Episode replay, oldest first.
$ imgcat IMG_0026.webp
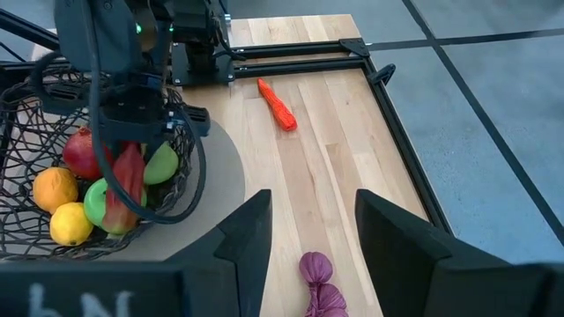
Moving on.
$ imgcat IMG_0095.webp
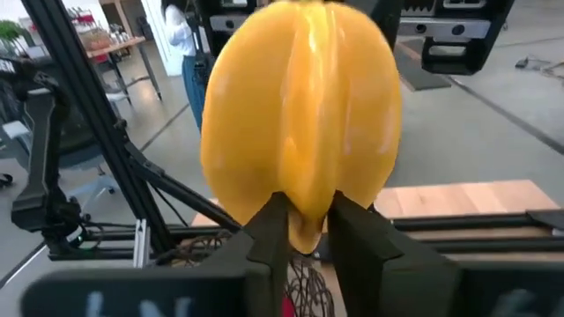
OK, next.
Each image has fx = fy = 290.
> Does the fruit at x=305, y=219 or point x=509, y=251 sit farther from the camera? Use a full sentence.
Between the fruit at x=305, y=219 and point x=509, y=251, the object deeper in the scene is point x=509, y=251.
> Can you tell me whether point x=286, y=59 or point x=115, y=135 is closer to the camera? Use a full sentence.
Out of point x=286, y=59 and point x=115, y=135, closest to the camera is point x=286, y=59.
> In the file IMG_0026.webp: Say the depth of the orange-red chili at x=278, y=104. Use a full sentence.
The distance from the camera to the orange-red chili at x=278, y=104 comes out to 22.4 in.
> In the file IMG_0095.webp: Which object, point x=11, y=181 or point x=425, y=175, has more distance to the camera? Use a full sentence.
Comparing point x=425, y=175 and point x=11, y=181, the more distant object is point x=11, y=181.
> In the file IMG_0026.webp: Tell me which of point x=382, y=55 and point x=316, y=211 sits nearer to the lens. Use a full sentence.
Of point x=382, y=55 and point x=316, y=211, the one in front from the camera's view is point x=316, y=211.
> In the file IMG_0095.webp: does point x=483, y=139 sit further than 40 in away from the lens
yes
